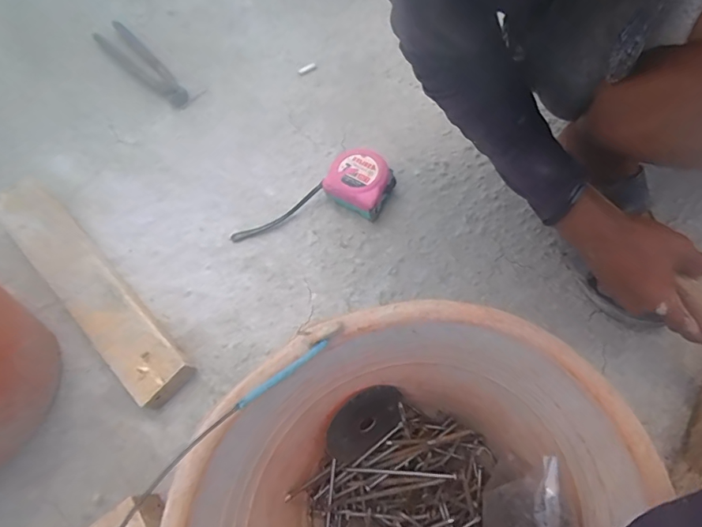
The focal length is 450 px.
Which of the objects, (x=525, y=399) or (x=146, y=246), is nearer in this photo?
(x=525, y=399)

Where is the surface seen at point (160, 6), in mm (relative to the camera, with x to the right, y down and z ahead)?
(-334, -456, 823)

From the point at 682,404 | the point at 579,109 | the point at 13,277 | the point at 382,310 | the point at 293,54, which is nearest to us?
the point at 382,310

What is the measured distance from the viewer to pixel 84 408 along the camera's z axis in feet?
1.746

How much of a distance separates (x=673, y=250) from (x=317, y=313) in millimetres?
369

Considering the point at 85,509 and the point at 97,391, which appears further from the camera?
the point at 97,391

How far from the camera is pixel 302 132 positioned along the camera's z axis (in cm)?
67.3

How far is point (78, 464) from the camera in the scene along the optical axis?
0.505m

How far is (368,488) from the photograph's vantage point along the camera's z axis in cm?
41.9

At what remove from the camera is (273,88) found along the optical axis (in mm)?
731

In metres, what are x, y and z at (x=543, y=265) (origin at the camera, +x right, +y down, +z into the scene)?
(0.235, 0.003, 0.535)

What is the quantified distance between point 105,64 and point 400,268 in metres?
0.683

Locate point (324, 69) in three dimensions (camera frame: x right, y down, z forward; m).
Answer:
(-0.040, -0.315, 0.732)

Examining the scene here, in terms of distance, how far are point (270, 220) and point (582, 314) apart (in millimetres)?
404

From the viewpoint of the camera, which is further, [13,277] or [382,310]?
[13,277]

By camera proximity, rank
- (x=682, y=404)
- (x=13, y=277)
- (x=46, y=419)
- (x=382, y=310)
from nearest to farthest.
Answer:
(x=382, y=310), (x=682, y=404), (x=46, y=419), (x=13, y=277)

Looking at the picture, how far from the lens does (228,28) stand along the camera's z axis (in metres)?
0.803

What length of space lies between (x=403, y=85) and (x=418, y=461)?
528 millimetres

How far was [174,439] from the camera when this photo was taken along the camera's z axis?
49.9 centimetres

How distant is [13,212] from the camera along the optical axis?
613 mm

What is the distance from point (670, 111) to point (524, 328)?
155 mm

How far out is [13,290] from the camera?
59.4 centimetres

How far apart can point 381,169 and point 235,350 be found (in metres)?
0.281
